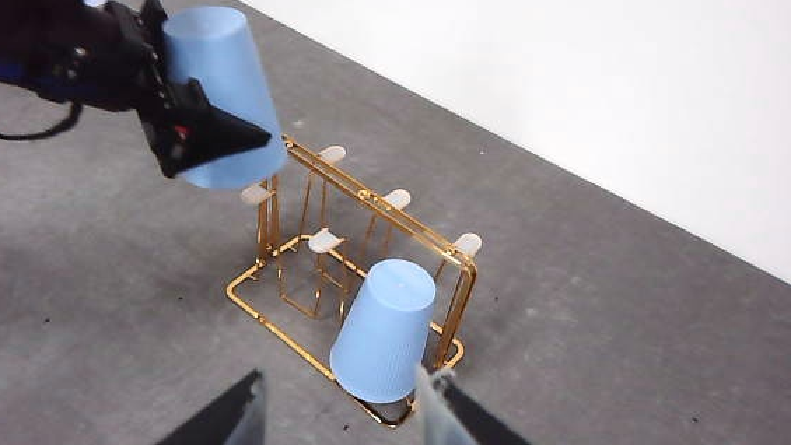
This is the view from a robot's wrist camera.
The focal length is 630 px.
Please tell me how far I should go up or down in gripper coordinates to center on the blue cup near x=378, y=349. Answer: down 17.1cm
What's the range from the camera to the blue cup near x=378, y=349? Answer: 49.8cm
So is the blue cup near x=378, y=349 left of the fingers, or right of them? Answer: right
